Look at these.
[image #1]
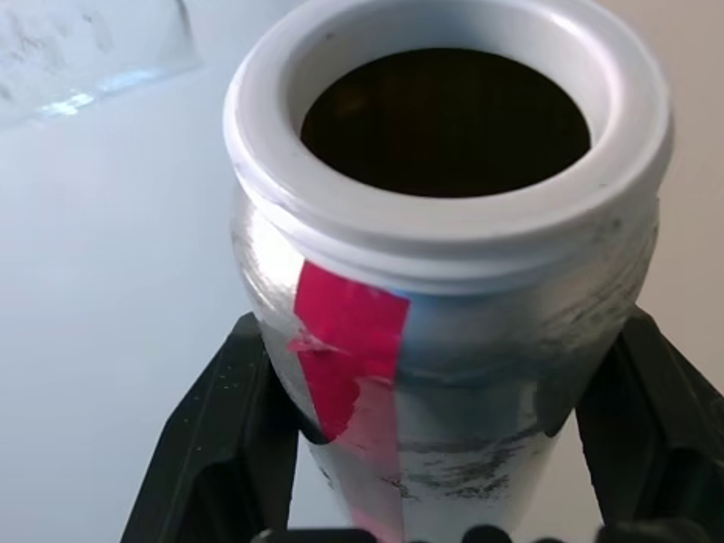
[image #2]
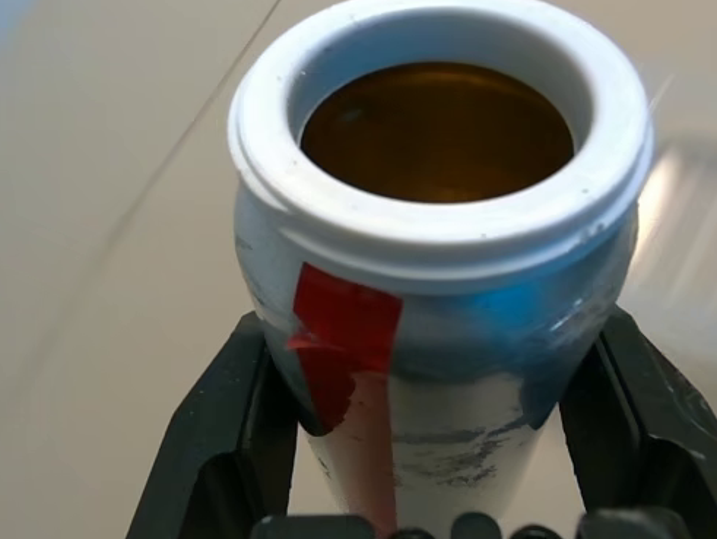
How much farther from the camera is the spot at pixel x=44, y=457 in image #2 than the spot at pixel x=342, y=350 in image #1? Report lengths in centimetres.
26.1 centimetres.
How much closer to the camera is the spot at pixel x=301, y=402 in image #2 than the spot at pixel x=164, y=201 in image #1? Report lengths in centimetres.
38.5 centimetres.
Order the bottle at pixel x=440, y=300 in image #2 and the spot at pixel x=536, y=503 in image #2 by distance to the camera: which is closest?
The bottle at pixel x=440, y=300 in image #2.
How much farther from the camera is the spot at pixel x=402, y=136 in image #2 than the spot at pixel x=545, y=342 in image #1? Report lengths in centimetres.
2.3 centimetres.
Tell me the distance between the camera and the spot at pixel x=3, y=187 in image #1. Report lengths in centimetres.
~45.9 centimetres.
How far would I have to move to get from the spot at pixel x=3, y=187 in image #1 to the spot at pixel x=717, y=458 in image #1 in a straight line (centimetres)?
~50.0 centimetres.
